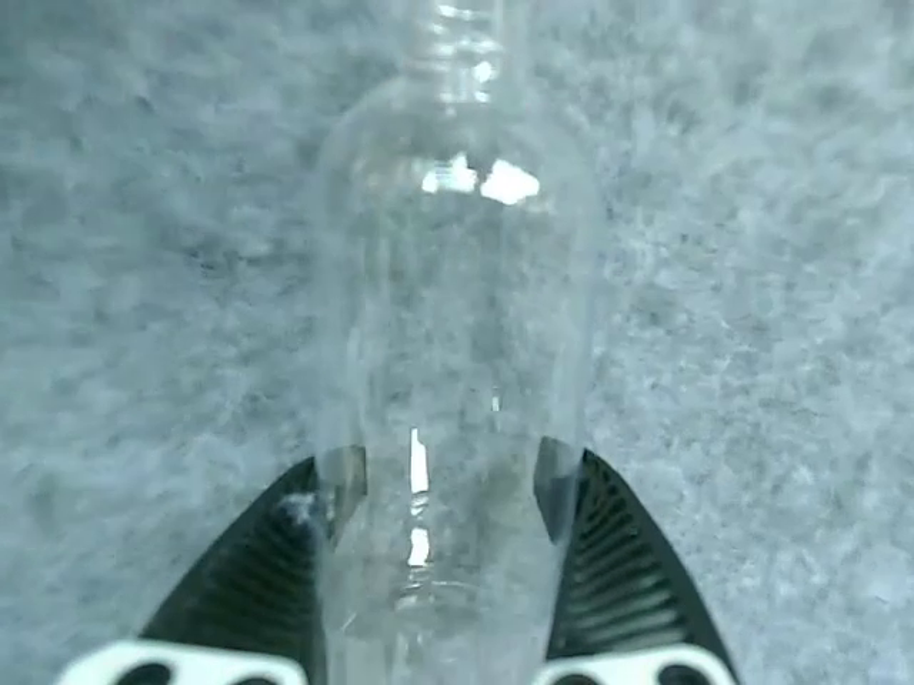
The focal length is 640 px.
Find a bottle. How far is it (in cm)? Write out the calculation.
Position in the image: (459, 224)
Edge pixels: (320, 342), (590, 342)
Size in the image = 590 − 320 = 270 px
True size ≈ 4.9 cm
Depth = focal length × true size / size in the image = 640 × 4.9 / 270 = 11.6 cm
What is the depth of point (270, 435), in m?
0.118
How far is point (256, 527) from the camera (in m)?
0.096
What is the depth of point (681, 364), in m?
0.122
